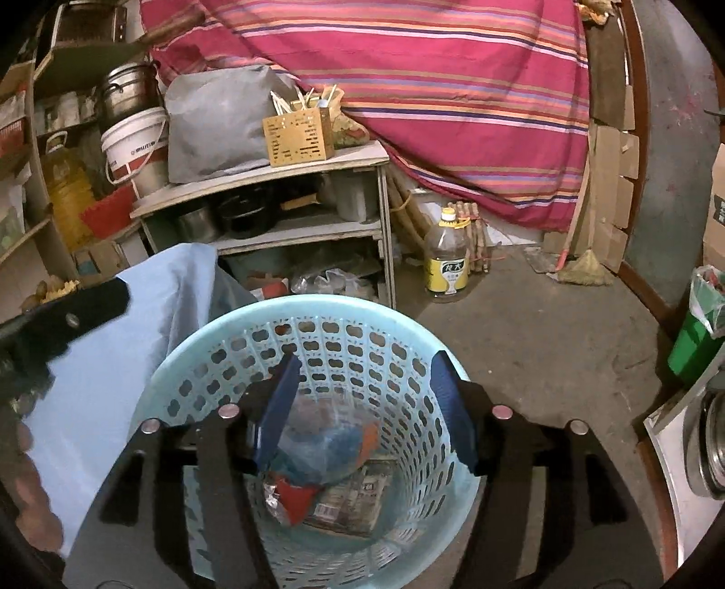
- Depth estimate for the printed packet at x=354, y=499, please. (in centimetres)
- About 26.4 centimetres from the camera.
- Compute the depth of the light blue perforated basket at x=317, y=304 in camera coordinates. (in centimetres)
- Maybe 25.6 centimetres.
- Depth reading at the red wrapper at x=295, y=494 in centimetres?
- I'd estimate 26.0 centimetres.
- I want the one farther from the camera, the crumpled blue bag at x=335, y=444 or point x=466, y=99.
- It's point x=466, y=99.
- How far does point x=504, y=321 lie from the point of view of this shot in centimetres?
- Its depth is about 90.1 centimetres.
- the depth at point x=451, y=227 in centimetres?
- 87.5 centimetres or so.
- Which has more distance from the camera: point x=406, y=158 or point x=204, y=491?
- Point x=406, y=158, I'd say.
